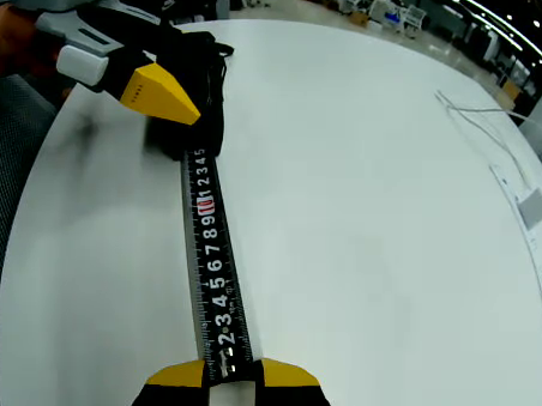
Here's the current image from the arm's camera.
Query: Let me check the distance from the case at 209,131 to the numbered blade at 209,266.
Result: 0.100 m
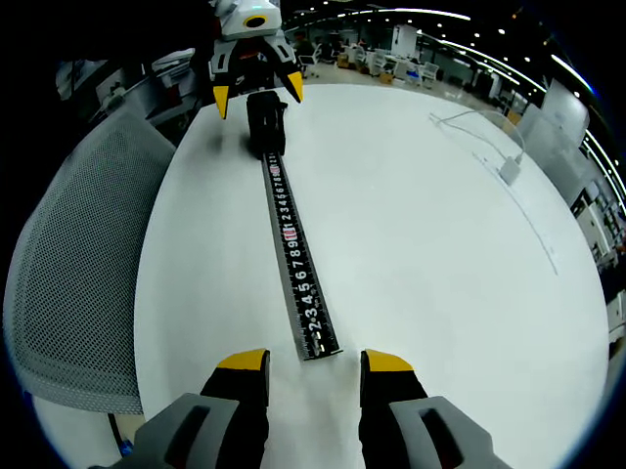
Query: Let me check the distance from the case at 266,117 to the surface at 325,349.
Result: 0.265 m
